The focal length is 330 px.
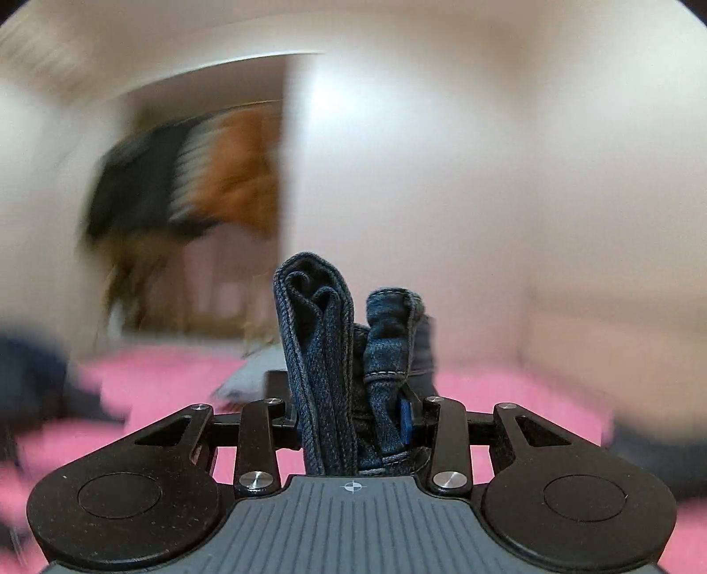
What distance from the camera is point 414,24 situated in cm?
131.5

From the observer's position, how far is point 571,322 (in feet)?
3.546

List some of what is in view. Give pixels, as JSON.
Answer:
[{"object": "jeans", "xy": [336, 375]}]

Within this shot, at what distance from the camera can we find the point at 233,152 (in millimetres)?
1444

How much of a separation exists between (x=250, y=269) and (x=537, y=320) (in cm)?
148.3

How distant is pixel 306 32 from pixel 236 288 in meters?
1.505

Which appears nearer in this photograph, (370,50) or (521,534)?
(521,534)

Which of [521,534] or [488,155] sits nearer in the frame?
[521,534]

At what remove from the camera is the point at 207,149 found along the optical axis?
1.425 meters

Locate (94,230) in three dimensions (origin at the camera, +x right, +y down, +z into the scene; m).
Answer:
(-1.346, -0.378, 1.361)

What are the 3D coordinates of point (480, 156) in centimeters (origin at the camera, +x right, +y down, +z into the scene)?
(65.2, -69.7, 138.1)

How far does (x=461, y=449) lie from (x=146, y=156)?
6.244ft

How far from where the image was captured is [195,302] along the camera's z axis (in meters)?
1.755

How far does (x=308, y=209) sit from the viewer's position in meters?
1.431

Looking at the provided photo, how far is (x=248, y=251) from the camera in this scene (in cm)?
171.3

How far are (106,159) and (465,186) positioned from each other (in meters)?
1.970

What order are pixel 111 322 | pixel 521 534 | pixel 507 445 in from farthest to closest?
1. pixel 111 322
2. pixel 507 445
3. pixel 521 534

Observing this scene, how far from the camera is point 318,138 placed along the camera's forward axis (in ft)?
4.623
